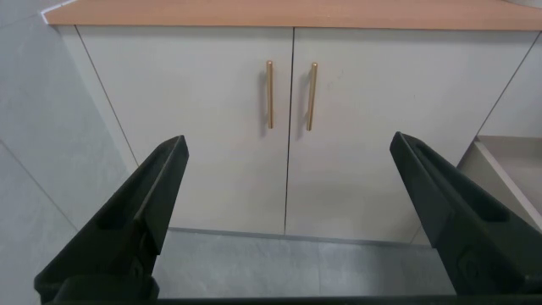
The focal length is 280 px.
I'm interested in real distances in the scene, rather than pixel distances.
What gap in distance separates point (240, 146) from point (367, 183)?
343mm

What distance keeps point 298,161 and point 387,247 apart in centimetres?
55.8

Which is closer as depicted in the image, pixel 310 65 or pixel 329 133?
pixel 310 65

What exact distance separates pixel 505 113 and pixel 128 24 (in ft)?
2.43

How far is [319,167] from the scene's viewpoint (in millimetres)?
684

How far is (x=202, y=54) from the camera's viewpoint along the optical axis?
0.51 m

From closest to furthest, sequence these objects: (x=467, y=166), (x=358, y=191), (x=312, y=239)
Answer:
(x=467, y=166)
(x=358, y=191)
(x=312, y=239)

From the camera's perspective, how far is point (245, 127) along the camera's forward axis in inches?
24.31

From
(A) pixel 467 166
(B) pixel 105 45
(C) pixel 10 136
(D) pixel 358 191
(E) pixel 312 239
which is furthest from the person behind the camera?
(E) pixel 312 239

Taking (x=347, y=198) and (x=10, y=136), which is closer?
(x=10, y=136)

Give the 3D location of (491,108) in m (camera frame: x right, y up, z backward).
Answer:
(0.442, 0.099, -0.531)

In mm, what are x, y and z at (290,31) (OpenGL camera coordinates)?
(37, 218, -467)

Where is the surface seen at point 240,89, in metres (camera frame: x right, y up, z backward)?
(-0.059, 0.139, -0.552)

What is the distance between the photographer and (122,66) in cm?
53.8

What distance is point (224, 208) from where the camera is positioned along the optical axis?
833 millimetres

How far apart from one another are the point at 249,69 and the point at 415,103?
1.099 feet

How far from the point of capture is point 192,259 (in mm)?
962

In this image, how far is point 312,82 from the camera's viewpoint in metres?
0.50

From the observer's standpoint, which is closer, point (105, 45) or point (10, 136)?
point (10, 136)

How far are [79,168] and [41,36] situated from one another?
0.846ft

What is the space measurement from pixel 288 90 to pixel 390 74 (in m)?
0.19

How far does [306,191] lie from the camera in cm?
75.1

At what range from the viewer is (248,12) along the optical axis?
1.535 feet
